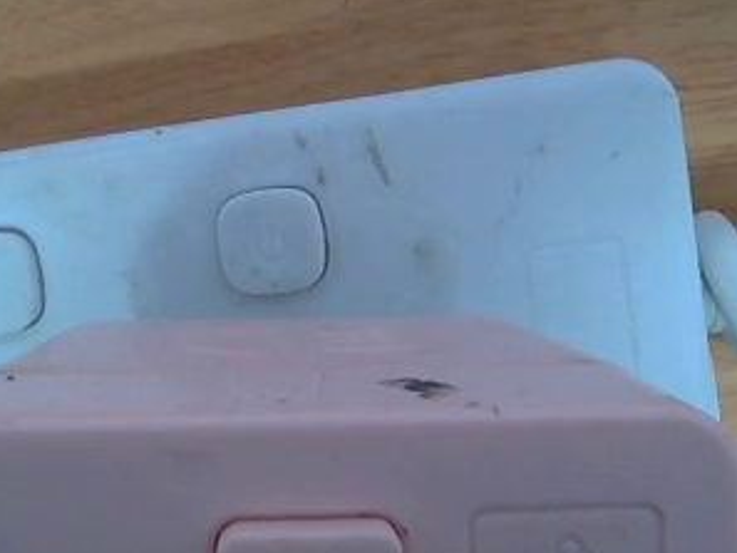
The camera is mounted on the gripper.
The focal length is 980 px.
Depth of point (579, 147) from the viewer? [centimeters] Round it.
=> I'd estimate 14 centimeters.
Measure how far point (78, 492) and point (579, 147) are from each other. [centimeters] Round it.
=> Around 9 centimeters, point to point.
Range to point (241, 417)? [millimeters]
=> Somewhere near 68 millimeters.
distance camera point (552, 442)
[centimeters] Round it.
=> Its depth is about 7 centimeters.
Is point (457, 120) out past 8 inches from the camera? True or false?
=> false
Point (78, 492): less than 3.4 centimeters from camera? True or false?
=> false
